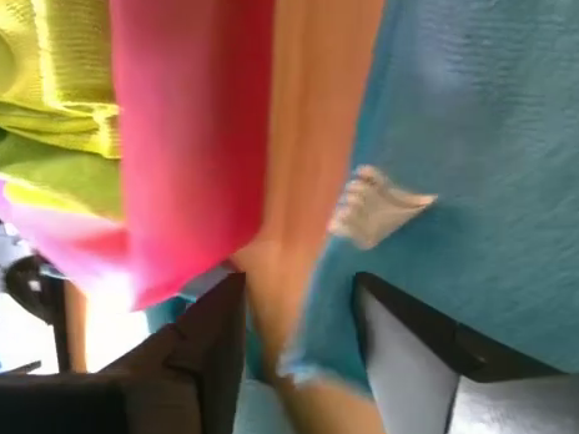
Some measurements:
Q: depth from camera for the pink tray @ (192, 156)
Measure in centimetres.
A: 13 cm from the camera.
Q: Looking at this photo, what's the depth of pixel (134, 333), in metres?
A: 0.28 m, roughly.
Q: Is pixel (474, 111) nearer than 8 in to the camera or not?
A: yep
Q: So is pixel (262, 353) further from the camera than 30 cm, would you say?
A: nope
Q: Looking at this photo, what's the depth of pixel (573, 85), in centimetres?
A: Around 9 cm.
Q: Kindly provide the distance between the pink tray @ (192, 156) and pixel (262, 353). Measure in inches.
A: 4 in
